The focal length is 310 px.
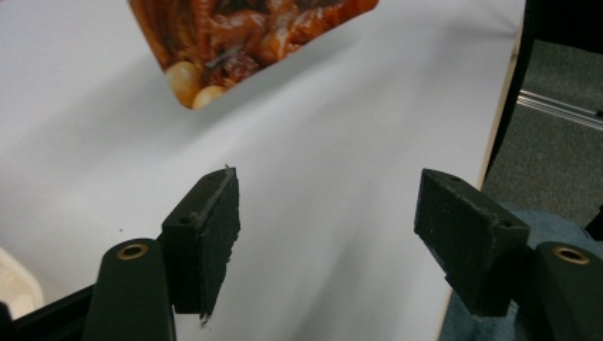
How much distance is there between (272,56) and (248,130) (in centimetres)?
5.9

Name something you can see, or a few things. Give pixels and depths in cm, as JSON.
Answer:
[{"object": "food pouch", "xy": [249, 43], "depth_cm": 18.1}]

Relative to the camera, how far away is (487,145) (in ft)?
0.714

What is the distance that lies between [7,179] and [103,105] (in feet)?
0.261

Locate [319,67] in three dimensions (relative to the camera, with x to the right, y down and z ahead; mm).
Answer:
(15, -90, 269)

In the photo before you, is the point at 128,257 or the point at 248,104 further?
the point at 248,104

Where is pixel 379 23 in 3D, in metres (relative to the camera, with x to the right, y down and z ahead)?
(0.078, -0.149, 0.311)

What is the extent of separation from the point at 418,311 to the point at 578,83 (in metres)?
1.527

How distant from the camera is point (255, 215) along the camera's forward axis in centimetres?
18.8

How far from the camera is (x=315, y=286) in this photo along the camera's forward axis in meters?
0.164

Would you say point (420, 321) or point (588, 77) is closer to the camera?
point (420, 321)

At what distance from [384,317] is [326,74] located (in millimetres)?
192

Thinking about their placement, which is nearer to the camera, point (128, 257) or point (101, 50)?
point (128, 257)

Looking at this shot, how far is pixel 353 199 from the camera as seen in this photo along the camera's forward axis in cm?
19.4

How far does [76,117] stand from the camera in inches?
9.36

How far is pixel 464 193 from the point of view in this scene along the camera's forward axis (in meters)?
0.082

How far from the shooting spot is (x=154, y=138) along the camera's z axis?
22.4cm

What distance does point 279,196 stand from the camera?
196 mm
